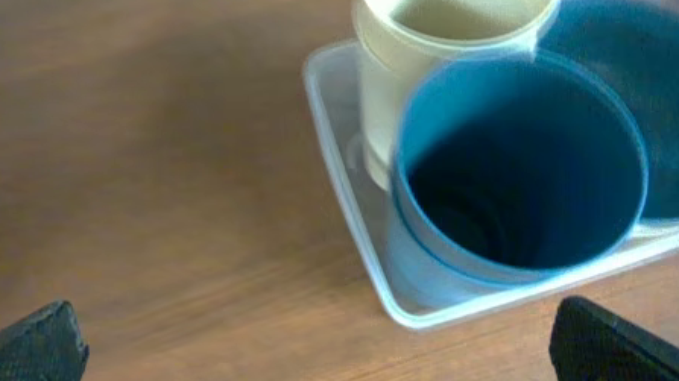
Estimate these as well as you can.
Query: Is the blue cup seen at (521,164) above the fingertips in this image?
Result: Yes
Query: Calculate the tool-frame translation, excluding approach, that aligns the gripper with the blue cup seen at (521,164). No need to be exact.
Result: Right 107 millimetres, then down 51 millimetres
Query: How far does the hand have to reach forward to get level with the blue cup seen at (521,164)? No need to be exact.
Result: Around 164 millimetres
